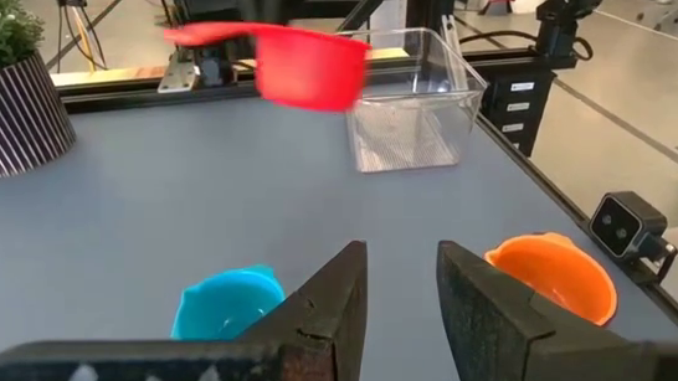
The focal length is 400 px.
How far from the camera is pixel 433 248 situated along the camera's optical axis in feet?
1.21

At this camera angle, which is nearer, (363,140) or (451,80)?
(363,140)

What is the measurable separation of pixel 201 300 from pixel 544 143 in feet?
7.33

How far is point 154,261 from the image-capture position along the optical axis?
0.37 m

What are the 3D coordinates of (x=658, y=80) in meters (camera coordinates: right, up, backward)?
(2.339, 0.810, -2.759)

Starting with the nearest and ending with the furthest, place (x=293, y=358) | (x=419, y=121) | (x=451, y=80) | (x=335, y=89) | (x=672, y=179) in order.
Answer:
1. (x=293, y=358)
2. (x=335, y=89)
3. (x=419, y=121)
4. (x=451, y=80)
5. (x=672, y=179)

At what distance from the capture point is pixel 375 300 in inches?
12.82

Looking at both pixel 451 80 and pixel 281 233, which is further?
pixel 451 80

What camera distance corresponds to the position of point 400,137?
0.44 m

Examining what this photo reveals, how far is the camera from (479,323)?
2.89 inches

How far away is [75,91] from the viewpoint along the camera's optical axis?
2.098 feet

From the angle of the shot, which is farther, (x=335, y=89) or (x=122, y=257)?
(x=122, y=257)

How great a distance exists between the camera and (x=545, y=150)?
2062mm

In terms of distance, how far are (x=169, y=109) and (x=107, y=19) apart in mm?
3918

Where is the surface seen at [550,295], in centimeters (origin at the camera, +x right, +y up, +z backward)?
(15.7, -7.8, -28.7)

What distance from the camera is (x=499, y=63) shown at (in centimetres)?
69.4

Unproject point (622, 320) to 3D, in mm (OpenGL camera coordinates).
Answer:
(221, -102, -297)

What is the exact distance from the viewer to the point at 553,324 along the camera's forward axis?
0.06m

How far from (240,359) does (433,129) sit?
42.4cm

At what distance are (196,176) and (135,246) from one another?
0.369ft

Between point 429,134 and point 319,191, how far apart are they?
0.14 metres

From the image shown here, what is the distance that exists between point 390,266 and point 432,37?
0.37 meters

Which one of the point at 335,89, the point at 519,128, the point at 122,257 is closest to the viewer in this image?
the point at 335,89
